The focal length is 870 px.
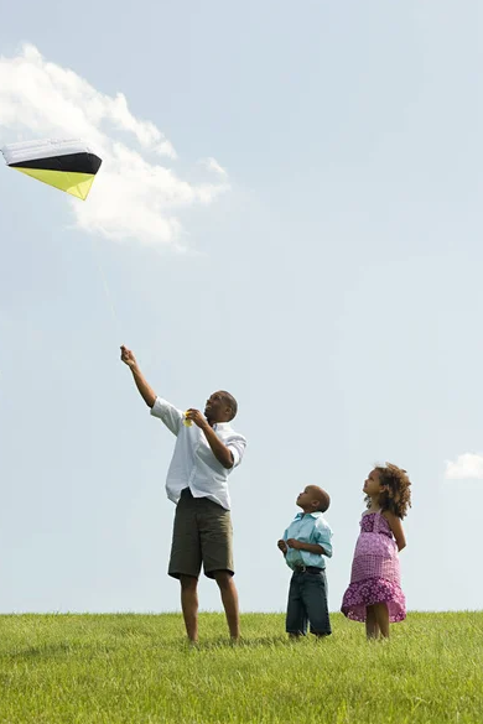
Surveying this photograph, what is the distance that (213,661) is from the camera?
6445 millimetres

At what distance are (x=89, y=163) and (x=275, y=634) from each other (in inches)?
202

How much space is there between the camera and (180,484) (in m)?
7.88

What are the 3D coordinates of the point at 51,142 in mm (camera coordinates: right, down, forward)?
(-1865, -2149, 8537)

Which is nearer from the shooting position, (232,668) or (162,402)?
(232,668)

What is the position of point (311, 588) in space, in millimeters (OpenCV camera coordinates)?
(655, 2122, 8134)

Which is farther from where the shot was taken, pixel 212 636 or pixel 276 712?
pixel 212 636

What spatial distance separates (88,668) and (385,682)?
7.91ft

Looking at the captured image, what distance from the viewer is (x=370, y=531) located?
7.90m

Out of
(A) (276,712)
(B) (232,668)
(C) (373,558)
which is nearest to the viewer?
(A) (276,712)

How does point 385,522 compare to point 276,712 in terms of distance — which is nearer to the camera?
point 276,712

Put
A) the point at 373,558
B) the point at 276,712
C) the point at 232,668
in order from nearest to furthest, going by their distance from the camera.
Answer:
the point at 276,712
the point at 232,668
the point at 373,558

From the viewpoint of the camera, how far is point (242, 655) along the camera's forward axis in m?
6.65

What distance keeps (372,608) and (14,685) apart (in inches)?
129

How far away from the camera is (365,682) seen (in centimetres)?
529

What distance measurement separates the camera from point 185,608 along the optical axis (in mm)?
7843

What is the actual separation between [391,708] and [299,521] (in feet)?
12.2

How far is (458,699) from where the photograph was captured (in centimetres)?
490

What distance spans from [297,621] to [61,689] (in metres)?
3.13

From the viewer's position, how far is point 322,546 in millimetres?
8128

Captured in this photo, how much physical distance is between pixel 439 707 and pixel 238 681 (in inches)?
55.3

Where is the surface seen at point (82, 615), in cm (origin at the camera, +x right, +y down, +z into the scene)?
(-227, 362, 1237)

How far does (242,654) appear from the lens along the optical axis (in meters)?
6.75
